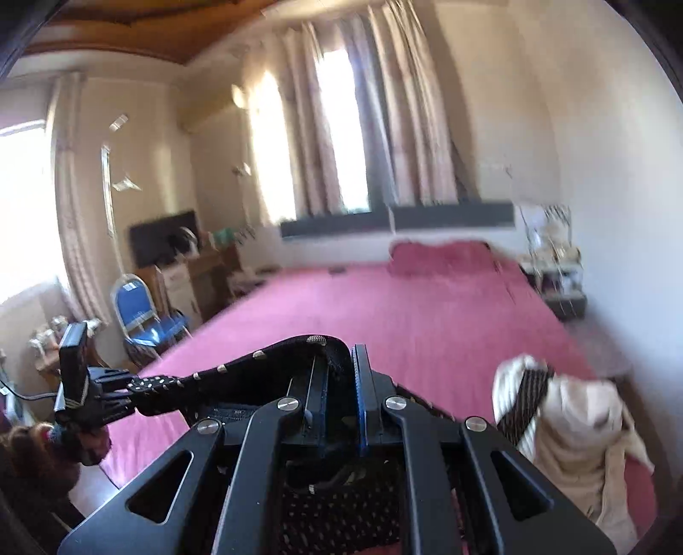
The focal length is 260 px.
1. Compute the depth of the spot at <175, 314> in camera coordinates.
It's about 5.5 feet away.
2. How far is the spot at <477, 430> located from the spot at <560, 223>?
Best guess: 7.2 feet.
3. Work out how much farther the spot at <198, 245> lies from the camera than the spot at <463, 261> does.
Around 2.6 feet deeper.
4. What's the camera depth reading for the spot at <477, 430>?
It's about 0.2 feet away.
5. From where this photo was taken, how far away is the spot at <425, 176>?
That's 5.7 feet.
